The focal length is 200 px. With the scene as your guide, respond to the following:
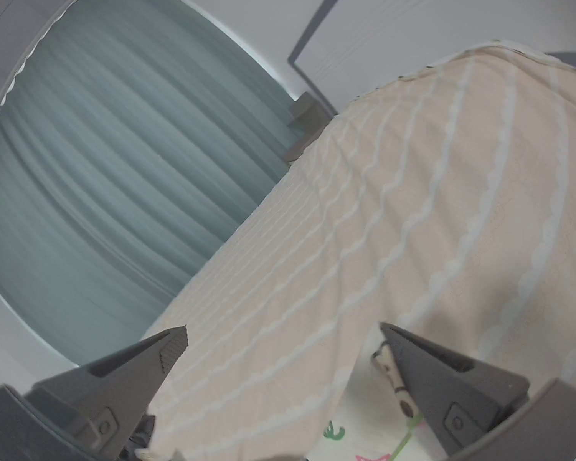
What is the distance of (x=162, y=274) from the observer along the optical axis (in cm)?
132.2

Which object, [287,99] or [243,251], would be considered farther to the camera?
[287,99]

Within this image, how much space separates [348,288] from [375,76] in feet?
2.625

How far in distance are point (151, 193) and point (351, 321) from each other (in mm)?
1424

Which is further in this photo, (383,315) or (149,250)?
(149,250)

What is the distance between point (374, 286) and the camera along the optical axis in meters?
0.238

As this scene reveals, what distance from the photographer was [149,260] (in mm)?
1261

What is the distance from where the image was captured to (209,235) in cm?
136.7

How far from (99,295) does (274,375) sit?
184.2cm

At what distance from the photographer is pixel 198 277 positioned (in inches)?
39.65

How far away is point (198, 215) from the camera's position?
4.286 feet

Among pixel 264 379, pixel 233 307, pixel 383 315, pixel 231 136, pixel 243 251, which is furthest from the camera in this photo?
pixel 231 136

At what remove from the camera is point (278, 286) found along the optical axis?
408mm

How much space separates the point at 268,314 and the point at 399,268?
252 mm

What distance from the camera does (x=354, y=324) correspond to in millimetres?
225

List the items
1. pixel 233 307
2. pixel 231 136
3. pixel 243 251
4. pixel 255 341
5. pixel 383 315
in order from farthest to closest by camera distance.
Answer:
1. pixel 231 136
2. pixel 243 251
3. pixel 233 307
4. pixel 255 341
5. pixel 383 315

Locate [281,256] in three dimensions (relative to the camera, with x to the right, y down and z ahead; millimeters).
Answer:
(-14, 64, 482)

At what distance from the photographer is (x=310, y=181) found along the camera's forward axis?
622mm

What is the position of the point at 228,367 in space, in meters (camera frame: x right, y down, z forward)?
(-0.115, 0.272, 0.335)

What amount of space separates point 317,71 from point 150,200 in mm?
1296

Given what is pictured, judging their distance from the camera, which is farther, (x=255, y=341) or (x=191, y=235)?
(x=191, y=235)

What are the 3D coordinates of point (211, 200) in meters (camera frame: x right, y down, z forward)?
(-0.528, -0.205, 1.309)

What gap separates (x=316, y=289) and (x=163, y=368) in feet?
0.909
